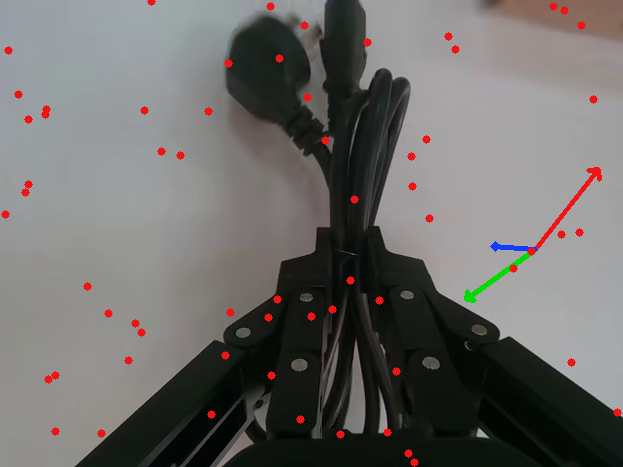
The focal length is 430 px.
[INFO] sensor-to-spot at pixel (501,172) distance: 22 centimeters
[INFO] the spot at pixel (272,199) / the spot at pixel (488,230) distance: 11 centimeters
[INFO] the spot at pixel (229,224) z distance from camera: 20 centimeters
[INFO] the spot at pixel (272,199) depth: 20 centimeters
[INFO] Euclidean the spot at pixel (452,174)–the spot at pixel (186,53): 14 centimeters
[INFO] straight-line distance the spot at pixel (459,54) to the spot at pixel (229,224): 14 centimeters
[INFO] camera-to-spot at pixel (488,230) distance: 21 centimeters
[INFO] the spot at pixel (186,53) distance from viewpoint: 19 centimeters
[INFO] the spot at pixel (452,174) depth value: 21 centimeters
